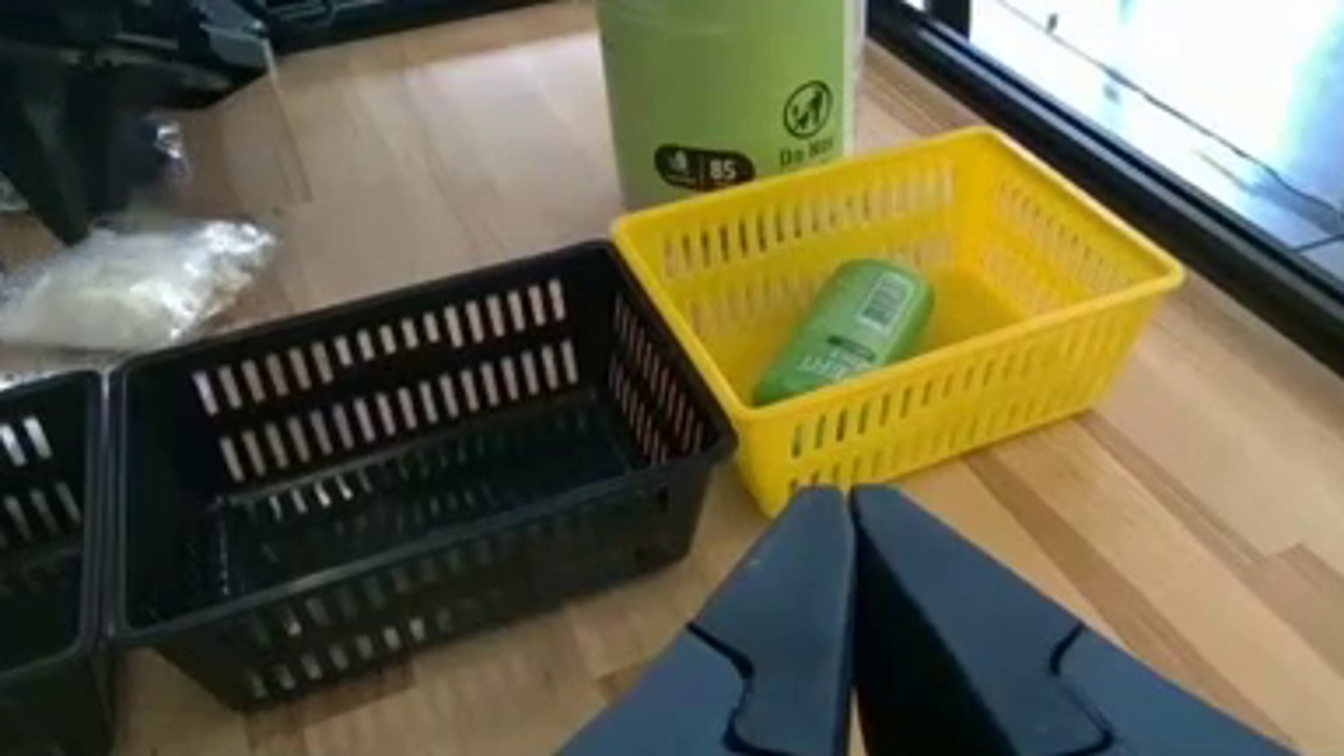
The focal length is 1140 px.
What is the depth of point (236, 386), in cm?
34.3
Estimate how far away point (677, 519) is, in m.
0.315
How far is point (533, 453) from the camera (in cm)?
37.3
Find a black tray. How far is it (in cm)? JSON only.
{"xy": [418, 463], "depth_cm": 36.8}
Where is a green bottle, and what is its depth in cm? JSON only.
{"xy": [859, 330], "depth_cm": 37.7}
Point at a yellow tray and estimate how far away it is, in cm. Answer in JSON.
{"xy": [1048, 274], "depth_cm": 40.1}
